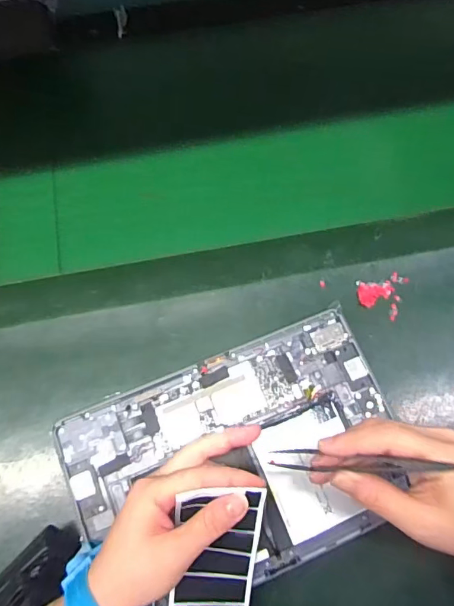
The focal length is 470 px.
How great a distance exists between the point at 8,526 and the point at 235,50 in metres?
0.587

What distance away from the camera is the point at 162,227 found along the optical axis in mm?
454

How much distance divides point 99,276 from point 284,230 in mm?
182

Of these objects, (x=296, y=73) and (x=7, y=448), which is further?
(x=296, y=73)

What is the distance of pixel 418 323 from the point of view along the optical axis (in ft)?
1.403

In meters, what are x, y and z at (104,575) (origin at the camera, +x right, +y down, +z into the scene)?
(-0.074, 0.164, 0.282)

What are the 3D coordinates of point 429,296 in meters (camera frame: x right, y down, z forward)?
(0.187, -0.006, 0.434)

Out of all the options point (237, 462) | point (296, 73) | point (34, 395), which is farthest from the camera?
point (296, 73)

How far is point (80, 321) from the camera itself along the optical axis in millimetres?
428

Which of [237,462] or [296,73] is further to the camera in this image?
[296,73]

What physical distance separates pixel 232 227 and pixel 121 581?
0.304m

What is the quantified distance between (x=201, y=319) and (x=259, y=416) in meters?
0.103

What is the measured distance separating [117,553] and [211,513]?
6.1cm

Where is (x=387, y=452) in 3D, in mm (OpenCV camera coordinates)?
(92, 85, 268)

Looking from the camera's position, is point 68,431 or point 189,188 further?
point 189,188

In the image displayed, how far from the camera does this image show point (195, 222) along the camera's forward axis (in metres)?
0.456

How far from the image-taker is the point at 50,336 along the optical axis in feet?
1.389

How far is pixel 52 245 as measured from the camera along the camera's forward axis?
0.459 meters

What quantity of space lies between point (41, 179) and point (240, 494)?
0.373 metres

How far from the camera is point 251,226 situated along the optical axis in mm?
457

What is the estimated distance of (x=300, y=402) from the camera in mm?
383

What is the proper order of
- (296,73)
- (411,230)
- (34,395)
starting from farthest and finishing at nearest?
(296,73) > (411,230) > (34,395)

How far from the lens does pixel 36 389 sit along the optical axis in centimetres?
40.7
